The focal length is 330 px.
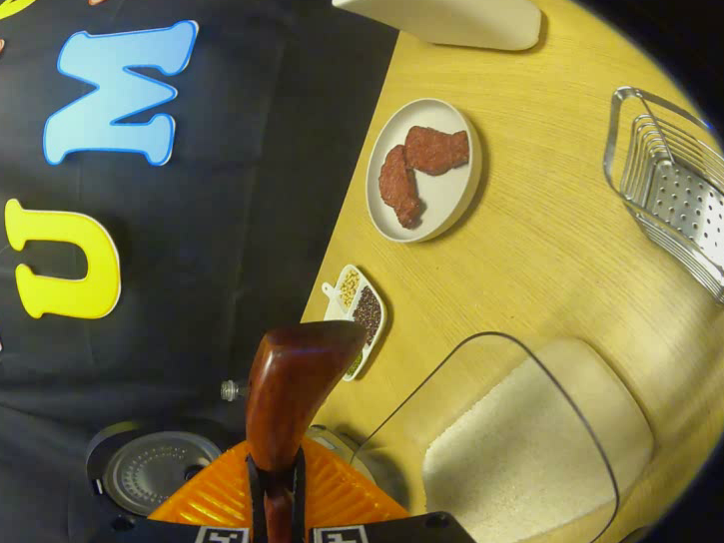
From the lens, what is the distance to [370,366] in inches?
18.53

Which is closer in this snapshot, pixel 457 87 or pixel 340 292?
pixel 457 87

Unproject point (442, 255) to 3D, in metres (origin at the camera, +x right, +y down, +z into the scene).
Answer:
(0.098, -0.023, 0.378)

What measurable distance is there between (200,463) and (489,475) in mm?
415

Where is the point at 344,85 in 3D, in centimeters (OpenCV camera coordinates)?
(-0.5, -42.0, 53.7)

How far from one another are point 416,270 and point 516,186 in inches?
7.28

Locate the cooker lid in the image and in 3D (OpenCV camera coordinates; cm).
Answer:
[156,466], at (-29.7, 34.4, 32.9)

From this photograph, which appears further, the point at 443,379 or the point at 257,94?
the point at 257,94

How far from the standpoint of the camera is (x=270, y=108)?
519 millimetres

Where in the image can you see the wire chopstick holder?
[680, 197]

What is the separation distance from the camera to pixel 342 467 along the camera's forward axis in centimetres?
10.1

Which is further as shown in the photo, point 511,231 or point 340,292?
point 340,292

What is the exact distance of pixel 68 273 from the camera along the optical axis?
1.670 feet

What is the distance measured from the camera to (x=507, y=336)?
0.273 metres

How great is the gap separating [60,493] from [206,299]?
3.457ft

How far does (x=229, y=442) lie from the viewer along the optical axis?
1.245ft

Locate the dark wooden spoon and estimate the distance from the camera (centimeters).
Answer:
(295,386), 8.5 centimeters

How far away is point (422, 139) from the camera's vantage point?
0.392 m

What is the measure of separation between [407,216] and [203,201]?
1.327ft

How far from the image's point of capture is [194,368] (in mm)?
756
